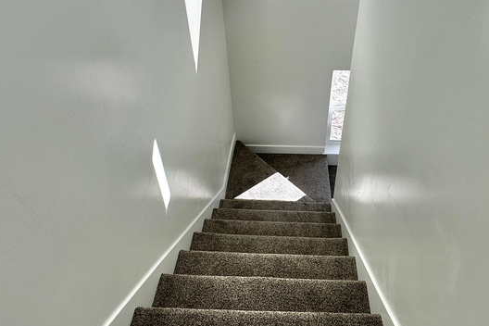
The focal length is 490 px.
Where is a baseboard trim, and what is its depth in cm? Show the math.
Pixel: (287, 149)
Edges: (247, 148), (325, 150)
Size in pixels = sqrt((325 - 247)^2 + (150 - 148)^2) = 78 px
True size: about 77.7 cm
Depth = focal length * true size / size in pixels = 490 * 77.7 / 78 = 488.1 cm
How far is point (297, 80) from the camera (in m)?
4.40
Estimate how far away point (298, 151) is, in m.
4.93
